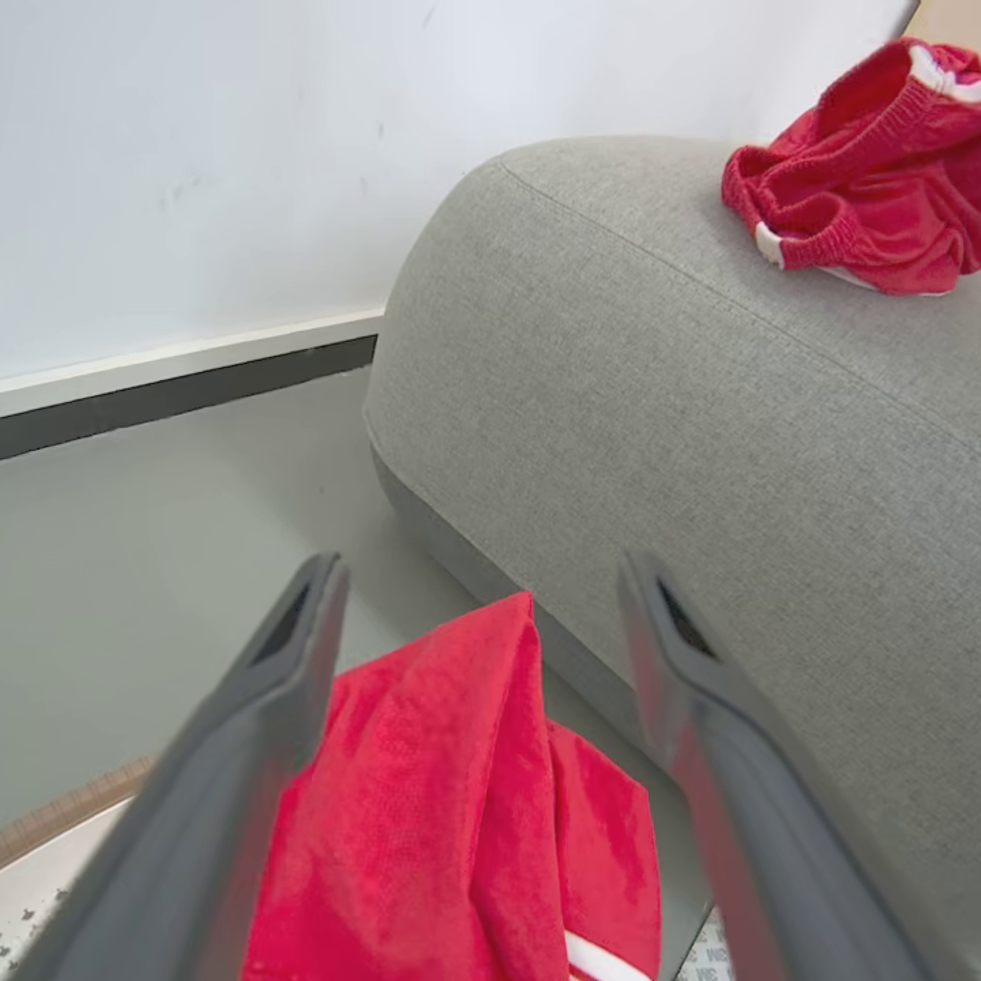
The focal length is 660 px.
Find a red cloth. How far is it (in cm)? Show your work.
Location: (879, 181)
Edges: (840, 79), (977, 270)
Apparent size = √((977 - 840)² + (270 - 79)²) = 235 px
True size ≈ 12.2 cm
Distance = focal length × true size / apparent size = 660 × 12.2 / 235 = 34.3 cm
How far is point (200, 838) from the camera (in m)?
0.062
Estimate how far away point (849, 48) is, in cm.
118.8
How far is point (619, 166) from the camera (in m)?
0.394
